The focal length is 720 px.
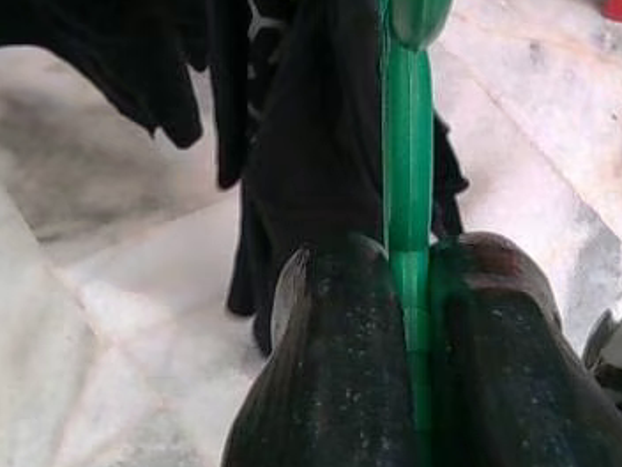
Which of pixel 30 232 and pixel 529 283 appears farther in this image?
pixel 30 232

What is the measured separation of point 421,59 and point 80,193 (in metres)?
0.889

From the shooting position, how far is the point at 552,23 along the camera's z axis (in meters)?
1.082

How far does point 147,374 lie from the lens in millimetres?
835

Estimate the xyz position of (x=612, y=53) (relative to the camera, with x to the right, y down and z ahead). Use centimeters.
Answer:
(46.5, -27.6, 106.8)

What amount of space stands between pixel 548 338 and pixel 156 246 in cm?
85.5

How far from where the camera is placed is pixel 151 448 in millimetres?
803

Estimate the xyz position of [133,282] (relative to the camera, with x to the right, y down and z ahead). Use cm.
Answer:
(-21.2, 5.9, 87.7)

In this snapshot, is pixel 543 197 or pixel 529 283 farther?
pixel 543 197

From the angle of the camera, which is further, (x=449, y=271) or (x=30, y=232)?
(x=30, y=232)

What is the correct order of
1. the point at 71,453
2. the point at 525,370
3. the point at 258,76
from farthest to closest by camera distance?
the point at 71,453
the point at 258,76
the point at 525,370

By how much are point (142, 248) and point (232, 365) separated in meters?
0.185

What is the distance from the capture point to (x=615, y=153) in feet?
3.268

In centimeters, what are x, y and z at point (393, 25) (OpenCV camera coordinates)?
(0.9, -2.3, 7.8)

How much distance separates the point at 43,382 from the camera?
0.828m

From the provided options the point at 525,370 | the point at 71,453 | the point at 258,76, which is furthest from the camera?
the point at 71,453

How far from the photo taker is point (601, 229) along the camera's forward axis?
943 mm

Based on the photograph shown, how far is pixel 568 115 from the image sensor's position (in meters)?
1.016

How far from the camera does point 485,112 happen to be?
39.72 inches

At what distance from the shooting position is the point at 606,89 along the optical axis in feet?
3.413

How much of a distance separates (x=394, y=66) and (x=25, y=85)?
3.229ft

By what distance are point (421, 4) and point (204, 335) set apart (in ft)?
2.645

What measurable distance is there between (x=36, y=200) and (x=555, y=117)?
0.717 metres
